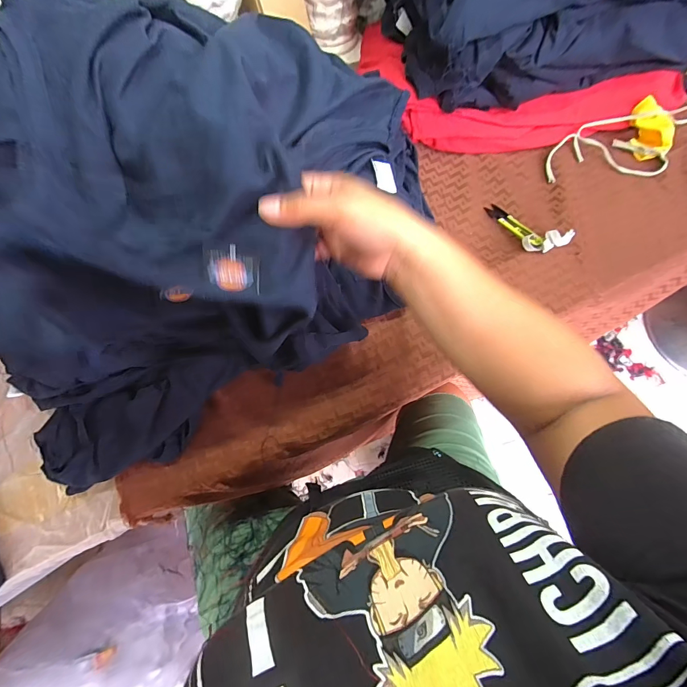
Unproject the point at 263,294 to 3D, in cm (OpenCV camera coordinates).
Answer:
(-6.2, -3.8, 27.8)

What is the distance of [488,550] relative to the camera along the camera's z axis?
197mm

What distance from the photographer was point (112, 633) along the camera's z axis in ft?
2.145

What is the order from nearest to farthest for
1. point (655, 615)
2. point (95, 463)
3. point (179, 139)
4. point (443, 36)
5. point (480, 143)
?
1. point (655, 615)
2. point (179, 139)
3. point (95, 463)
4. point (443, 36)
5. point (480, 143)

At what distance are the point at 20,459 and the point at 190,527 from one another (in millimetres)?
238

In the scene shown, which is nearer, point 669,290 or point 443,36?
point 443,36

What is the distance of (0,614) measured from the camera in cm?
91.4

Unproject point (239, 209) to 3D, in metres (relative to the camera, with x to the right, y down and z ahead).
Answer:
(-0.076, -0.098, 0.261)

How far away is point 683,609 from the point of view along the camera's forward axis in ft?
0.463

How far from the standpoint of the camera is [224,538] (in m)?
0.485

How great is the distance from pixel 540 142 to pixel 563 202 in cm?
11.8

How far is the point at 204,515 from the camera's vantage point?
1.719 ft

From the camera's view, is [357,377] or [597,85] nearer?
[357,377]

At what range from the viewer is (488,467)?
53.9cm

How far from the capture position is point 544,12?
1.402 feet

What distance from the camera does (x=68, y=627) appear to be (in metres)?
0.655

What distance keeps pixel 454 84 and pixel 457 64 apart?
0.067ft

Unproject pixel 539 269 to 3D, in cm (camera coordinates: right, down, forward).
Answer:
(25.9, -9.8, 46.7)

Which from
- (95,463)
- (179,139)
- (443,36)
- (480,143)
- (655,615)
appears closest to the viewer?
(655,615)

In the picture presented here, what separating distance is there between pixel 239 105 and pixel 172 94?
52 millimetres

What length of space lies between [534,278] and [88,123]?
0.489m

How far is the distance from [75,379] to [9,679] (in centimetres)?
55.3

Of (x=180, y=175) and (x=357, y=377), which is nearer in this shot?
(x=180, y=175)
